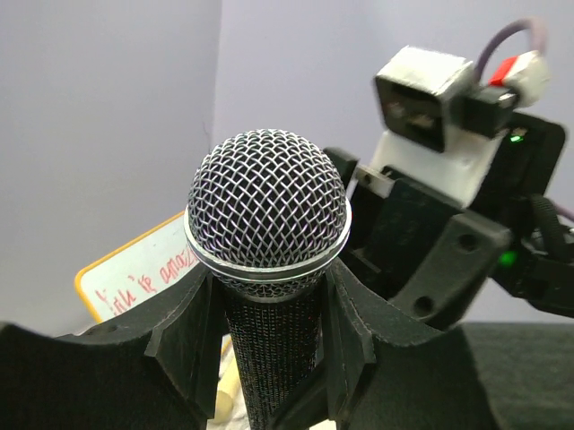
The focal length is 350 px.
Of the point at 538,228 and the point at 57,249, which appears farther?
the point at 57,249

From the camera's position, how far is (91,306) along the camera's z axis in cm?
49.3

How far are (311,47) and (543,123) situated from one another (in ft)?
1.90

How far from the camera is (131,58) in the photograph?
632 millimetres

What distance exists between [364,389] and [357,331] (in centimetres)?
1.1

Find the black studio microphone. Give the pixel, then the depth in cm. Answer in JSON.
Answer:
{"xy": [267, 206], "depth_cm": 9.4}

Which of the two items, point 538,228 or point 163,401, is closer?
point 163,401

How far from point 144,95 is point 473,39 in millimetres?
596

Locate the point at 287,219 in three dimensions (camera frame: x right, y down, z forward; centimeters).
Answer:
(-0.1, 0.0, 9.5)

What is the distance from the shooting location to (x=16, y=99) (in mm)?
500

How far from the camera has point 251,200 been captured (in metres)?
0.09

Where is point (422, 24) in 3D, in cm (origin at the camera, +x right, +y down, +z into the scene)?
(22.9, -33.6, 59.9)

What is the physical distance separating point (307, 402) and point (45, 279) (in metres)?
0.65

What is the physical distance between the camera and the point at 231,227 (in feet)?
0.31

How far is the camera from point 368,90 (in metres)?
0.67

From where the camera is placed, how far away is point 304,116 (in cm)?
74.8

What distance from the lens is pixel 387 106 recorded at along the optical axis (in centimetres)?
18.5

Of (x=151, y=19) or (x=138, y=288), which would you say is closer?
(x=138, y=288)
